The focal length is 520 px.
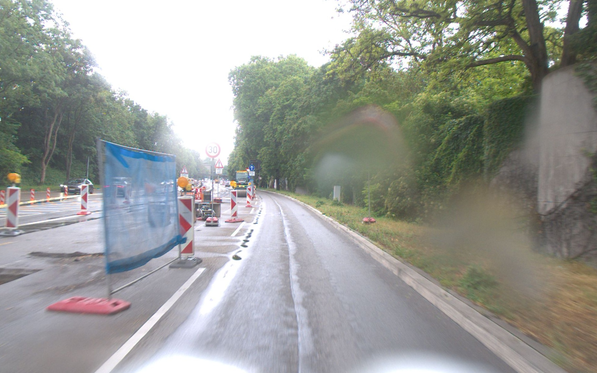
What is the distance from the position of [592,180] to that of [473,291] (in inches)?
238

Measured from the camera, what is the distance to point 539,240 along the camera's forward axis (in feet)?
41.7

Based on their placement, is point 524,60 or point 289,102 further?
point 289,102

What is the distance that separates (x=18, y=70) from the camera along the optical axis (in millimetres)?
39367

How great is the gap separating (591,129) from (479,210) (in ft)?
30.0

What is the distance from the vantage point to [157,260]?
326 inches

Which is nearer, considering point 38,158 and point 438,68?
point 438,68

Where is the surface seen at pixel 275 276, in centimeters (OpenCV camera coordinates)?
(-38, 143, 871)

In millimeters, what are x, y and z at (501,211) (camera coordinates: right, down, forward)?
(6549, 776, 16780)

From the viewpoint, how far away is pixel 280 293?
745cm

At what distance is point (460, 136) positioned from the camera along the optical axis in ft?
69.8

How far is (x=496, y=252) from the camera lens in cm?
1098

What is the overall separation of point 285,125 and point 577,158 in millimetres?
68276

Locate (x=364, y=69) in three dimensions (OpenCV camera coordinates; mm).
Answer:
(2413, -4054, 18933)

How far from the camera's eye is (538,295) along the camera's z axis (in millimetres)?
6437

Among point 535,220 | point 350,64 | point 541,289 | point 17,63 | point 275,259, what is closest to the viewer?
point 541,289

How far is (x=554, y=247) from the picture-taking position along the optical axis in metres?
12.3

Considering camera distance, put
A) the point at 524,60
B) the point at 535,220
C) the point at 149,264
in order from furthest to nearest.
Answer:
1. the point at 524,60
2. the point at 535,220
3. the point at 149,264

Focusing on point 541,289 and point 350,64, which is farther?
point 350,64

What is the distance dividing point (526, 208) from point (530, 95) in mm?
3244

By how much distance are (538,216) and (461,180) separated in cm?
758

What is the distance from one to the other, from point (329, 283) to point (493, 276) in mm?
2479

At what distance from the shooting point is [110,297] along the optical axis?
6.38 meters
